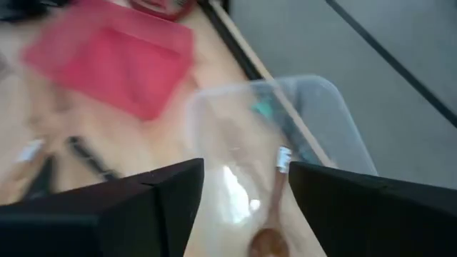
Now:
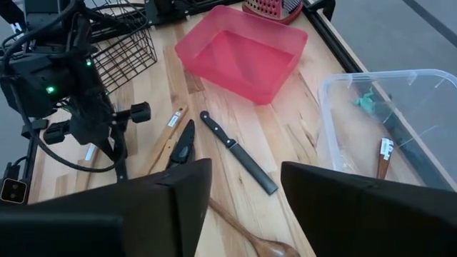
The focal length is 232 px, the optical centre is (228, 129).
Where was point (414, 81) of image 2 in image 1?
[295, 90]
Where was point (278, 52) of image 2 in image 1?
[170, 52]
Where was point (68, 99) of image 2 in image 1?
out of view
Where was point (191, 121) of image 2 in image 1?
[52, 152]
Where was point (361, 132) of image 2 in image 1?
[260, 142]
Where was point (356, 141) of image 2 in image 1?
[254, 153]
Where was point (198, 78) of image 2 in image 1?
[68, 91]
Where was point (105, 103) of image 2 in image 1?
out of view
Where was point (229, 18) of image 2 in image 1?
[105, 12]
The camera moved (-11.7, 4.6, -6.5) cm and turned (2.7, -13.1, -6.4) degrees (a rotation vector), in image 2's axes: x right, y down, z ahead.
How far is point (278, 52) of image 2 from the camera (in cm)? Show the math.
Match in image 1: (170, 52)
Lens distortion: small
Corrected for the turn = (170, 52) rotated by (-2.7, 13.1, 6.4) degrees = (232, 63)
Parallax in x = 232 - 278 = -46 px
Pixels from centre = 232 - 228 = 4 px
Depth = (focal length * move right - pixels from centre * move ahead) / parallax = (232 * (-11.7) - 4 * (-6.5)) / (-46) = (-2714.4 - (-26)) / (-46) = -2688.4 / (-46) = 58.4 cm
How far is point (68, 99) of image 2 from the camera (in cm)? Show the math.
Match in image 1: out of view, so can't triangulate
Depth by eye: about 37.2 cm
